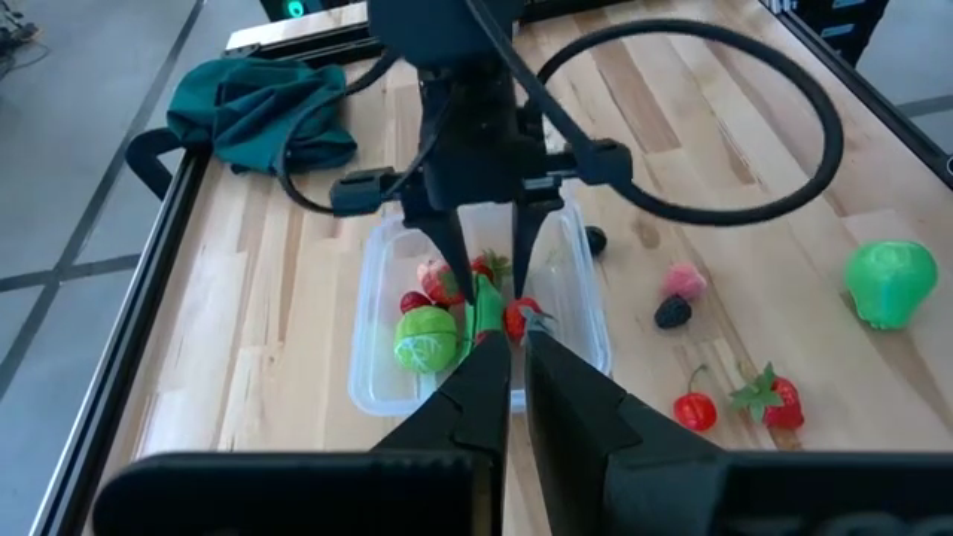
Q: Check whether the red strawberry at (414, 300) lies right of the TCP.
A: no
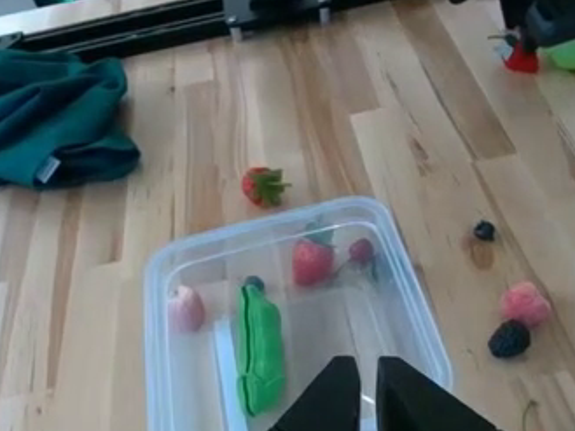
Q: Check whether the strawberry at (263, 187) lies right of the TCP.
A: no
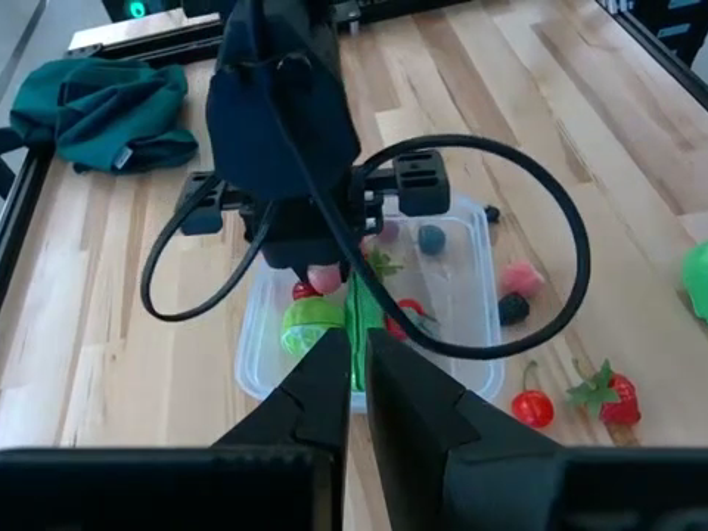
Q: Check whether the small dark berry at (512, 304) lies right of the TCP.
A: yes
